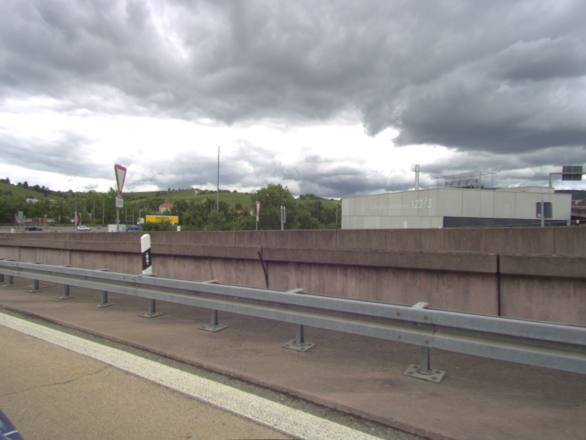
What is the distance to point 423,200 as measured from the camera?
55.8 m

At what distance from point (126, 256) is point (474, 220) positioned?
54929mm

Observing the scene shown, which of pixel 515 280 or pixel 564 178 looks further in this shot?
pixel 564 178

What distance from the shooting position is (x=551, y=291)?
142 inches

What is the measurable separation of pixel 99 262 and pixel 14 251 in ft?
15.2

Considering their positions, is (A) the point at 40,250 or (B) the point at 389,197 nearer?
(A) the point at 40,250

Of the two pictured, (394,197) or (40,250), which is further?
(394,197)

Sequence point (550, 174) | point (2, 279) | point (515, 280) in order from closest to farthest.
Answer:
point (515, 280) → point (2, 279) → point (550, 174)

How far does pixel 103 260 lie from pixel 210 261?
327cm

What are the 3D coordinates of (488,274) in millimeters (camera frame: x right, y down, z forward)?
(2011, 548, 3910)

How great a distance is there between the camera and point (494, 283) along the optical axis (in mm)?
3914

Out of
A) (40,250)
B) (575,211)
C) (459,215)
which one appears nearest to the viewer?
(40,250)

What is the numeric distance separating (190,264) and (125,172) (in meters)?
7.72

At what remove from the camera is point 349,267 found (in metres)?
4.71

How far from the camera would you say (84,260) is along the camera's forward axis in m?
8.17

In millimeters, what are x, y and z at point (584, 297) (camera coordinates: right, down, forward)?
(2633, 677, 3486)

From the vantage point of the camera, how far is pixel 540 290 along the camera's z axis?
12.1ft

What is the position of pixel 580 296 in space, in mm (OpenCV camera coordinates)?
(2623, 679, 3516)

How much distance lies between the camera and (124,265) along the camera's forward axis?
739 centimetres

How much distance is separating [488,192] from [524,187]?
16.3 m

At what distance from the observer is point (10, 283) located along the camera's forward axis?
28.4 feet

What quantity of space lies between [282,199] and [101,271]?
6975 centimetres

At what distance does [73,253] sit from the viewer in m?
8.51
